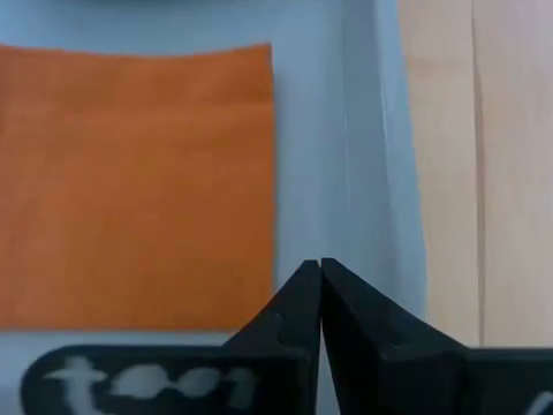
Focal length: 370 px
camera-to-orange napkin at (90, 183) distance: 158 mm
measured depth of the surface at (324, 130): 167 mm
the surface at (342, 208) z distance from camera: 152 mm
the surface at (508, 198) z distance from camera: 152 mm
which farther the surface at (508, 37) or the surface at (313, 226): The surface at (508, 37)
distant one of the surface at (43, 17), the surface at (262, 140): The surface at (43, 17)
